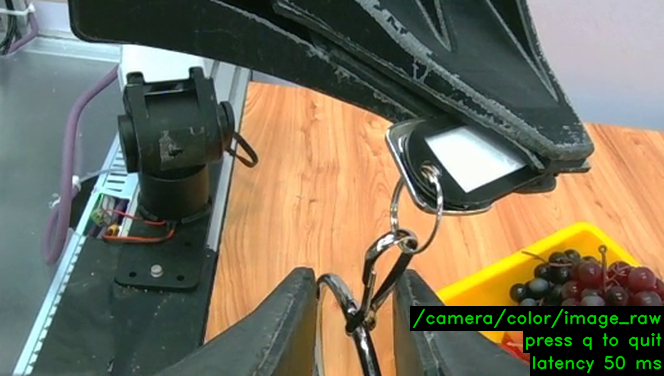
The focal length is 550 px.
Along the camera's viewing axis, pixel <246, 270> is 50 cm out.
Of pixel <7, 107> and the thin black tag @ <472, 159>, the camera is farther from pixel <7, 107>.
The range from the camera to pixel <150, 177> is 48 cm.
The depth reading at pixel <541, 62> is 13 cm.
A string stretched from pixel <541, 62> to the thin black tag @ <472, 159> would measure 3 cm.
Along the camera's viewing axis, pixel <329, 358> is 44 cm out.
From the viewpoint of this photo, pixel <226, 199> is 56 cm away.
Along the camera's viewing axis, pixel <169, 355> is 43 cm out.
